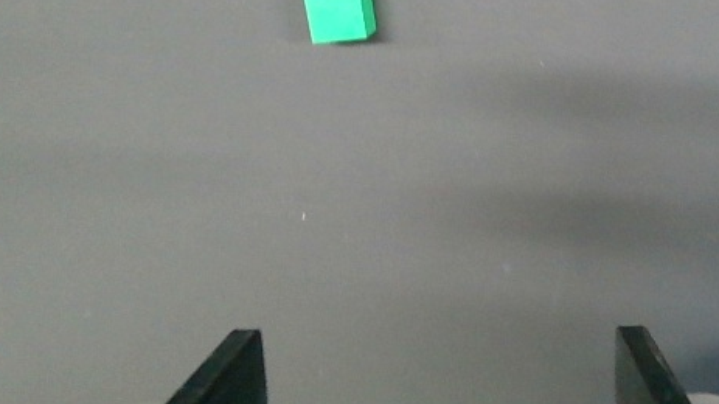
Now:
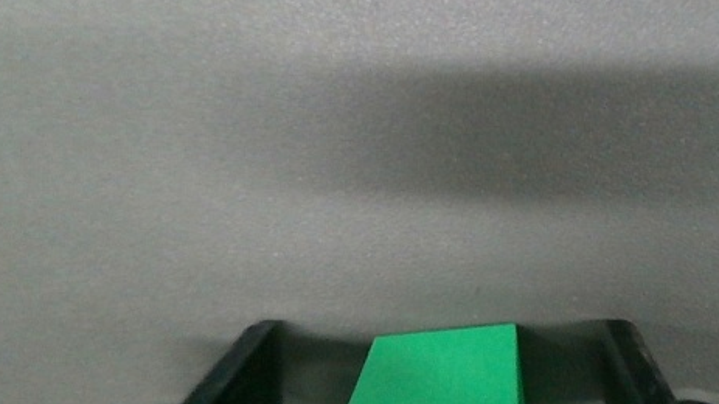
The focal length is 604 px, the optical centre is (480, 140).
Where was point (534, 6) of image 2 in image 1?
out of view
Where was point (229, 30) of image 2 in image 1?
out of view
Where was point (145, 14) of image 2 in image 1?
out of view
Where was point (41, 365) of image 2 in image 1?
out of view
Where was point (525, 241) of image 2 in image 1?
out of view
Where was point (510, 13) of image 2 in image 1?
out of view
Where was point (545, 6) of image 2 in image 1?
out of view
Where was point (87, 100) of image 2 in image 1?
out of view
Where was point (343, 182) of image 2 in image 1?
out of view
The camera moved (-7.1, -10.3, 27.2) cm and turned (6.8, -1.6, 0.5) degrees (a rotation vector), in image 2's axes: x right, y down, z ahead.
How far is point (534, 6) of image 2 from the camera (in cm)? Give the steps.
Match in image 1: out of view, so can't triangulate
Depth by eye ≈ 12.4 cm
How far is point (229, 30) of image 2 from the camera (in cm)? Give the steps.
Match in image 1: out of view, so can't triangulate
Depth by eye ≈ 12.8 cm
